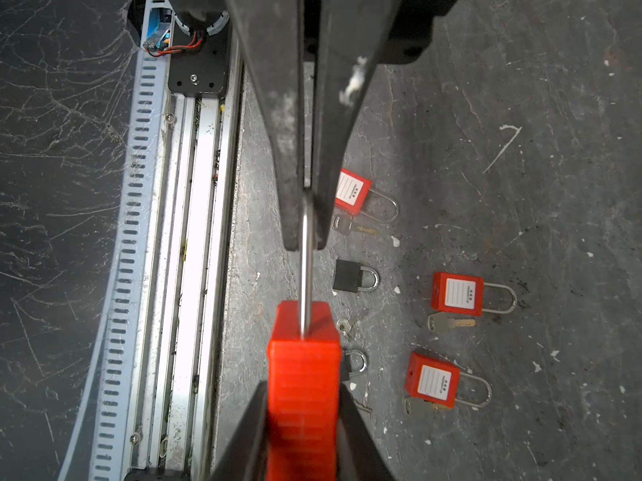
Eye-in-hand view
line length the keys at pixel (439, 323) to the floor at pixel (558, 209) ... 18.5 cm
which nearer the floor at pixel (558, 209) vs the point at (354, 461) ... the point at (354, 461)
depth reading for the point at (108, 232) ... 30.7 cm
